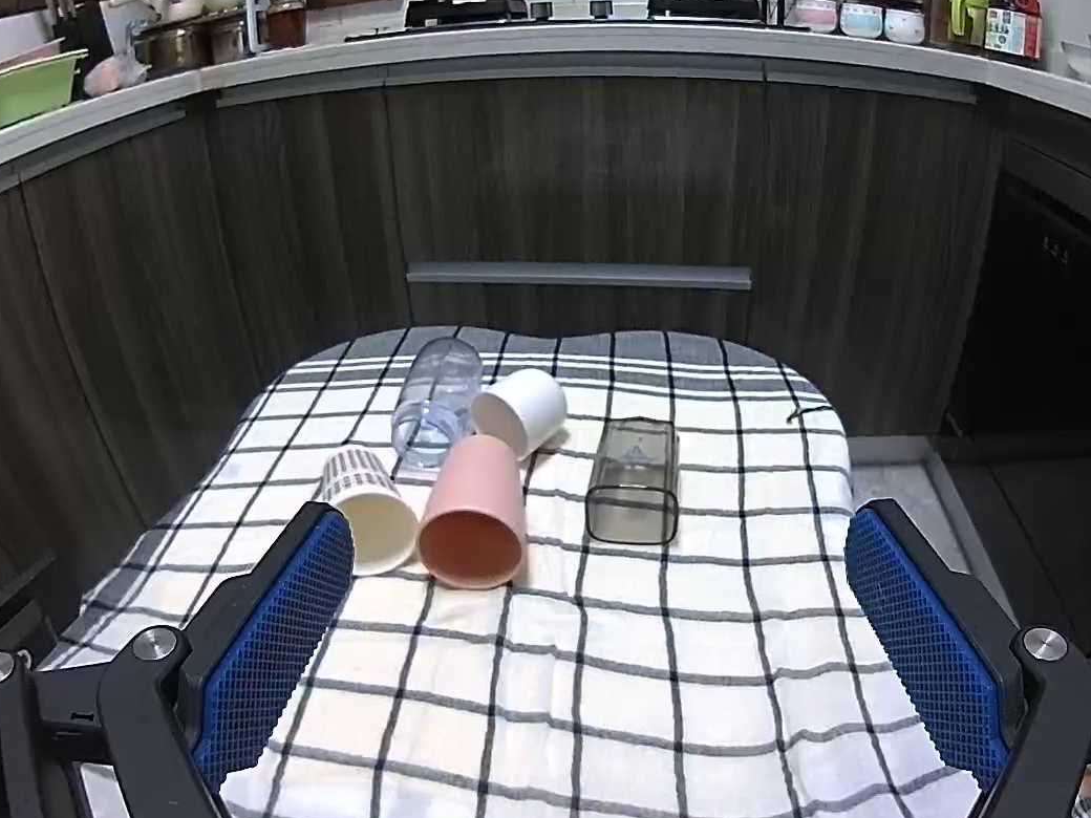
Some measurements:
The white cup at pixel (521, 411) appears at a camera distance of 526 mm.
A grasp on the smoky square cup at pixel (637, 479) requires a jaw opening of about 73 mm.
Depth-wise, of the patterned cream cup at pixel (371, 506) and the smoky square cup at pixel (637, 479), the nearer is the patterned cream cup.
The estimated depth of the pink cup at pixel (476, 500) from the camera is 410 mm.
